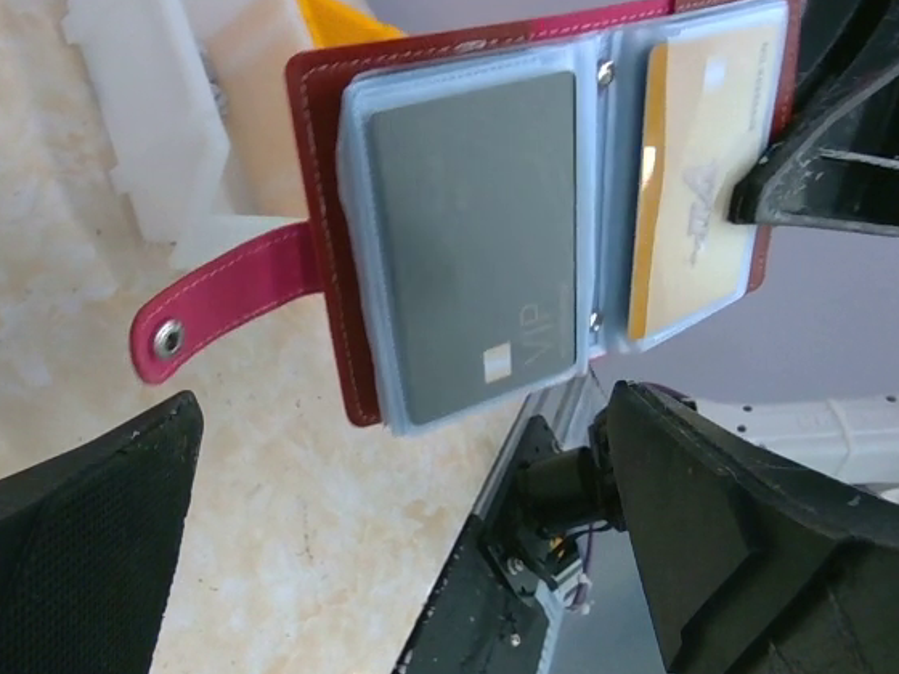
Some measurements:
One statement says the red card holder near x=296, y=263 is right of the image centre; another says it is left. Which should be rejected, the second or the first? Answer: The first
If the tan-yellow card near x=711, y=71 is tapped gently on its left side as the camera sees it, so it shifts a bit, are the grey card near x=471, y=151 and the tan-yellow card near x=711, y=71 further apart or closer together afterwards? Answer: Further apart
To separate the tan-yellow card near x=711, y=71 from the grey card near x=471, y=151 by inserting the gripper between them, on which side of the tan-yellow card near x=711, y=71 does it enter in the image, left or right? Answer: Left
